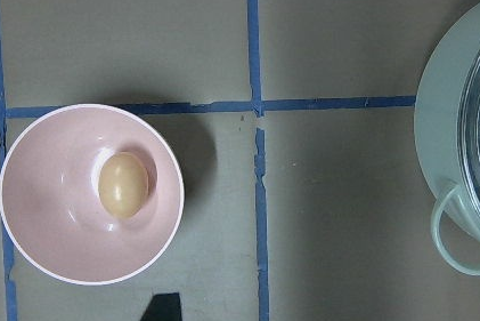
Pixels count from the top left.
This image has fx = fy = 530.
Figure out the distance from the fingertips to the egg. 14 in
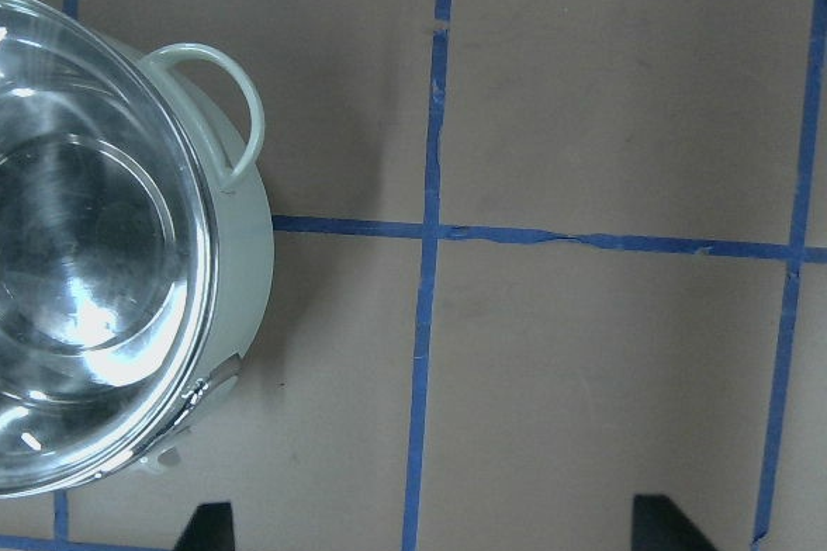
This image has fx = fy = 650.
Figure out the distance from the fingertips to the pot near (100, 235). 12 in
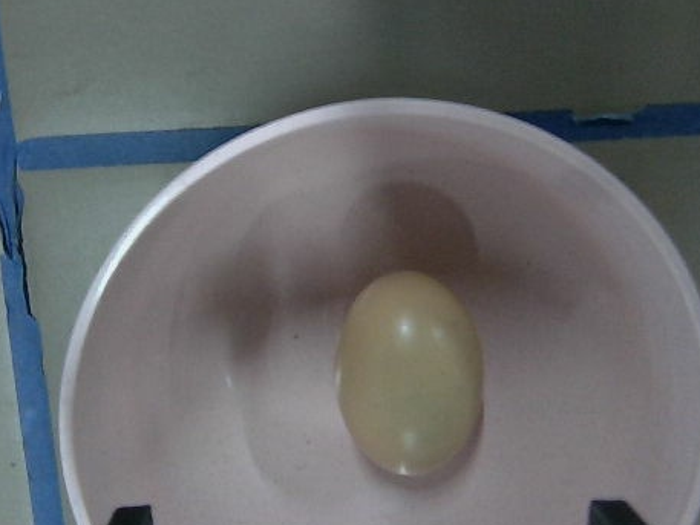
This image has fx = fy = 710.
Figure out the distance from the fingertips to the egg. 2 in
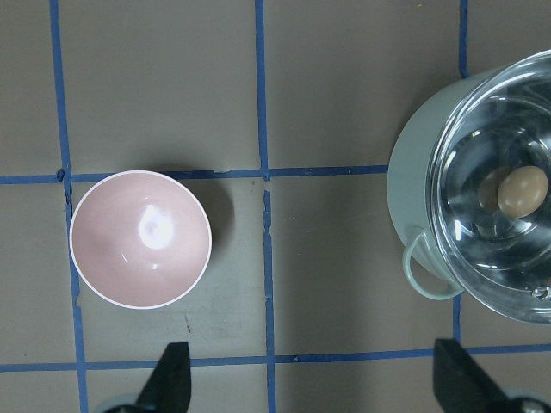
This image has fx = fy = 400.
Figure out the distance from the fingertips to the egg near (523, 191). 14 in
